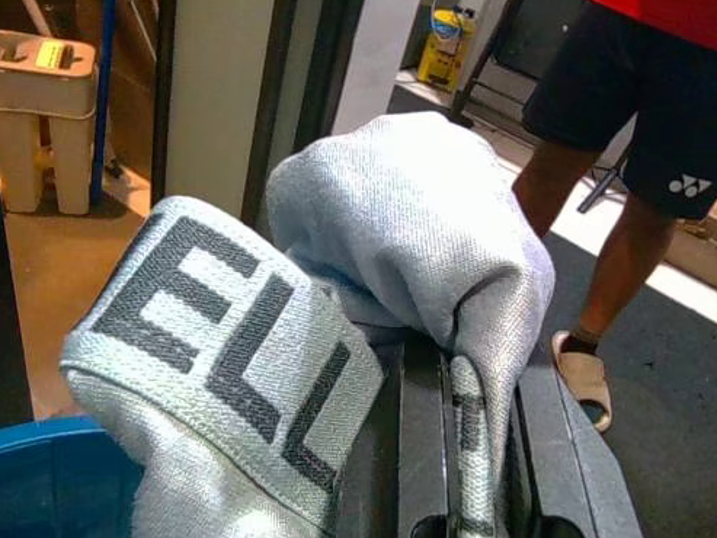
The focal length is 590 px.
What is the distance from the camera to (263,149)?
1.01 meters

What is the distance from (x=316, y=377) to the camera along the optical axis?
0.283ft

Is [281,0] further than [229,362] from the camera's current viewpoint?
Yes

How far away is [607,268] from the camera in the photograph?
3.676ft

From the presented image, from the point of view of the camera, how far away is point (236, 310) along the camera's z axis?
0.277 feet

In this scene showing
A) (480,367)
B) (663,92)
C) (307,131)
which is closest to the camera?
(480,367)

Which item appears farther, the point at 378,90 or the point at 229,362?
the point at 378,90

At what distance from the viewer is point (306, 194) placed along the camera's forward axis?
99mm

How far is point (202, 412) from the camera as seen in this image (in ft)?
0.25

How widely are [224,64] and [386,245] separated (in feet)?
3.31

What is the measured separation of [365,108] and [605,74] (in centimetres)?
46.8

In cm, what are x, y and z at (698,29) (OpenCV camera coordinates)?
(48.6, -34.2, 79.7)

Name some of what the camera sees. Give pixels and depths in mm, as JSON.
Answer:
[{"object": "grey sock", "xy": [322, 332], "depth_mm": 89}]

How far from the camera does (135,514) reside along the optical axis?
7.8cm

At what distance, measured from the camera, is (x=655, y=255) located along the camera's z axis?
106.6 cm

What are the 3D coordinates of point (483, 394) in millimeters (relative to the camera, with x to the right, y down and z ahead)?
(16, 16, 76)

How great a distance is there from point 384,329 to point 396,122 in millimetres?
36
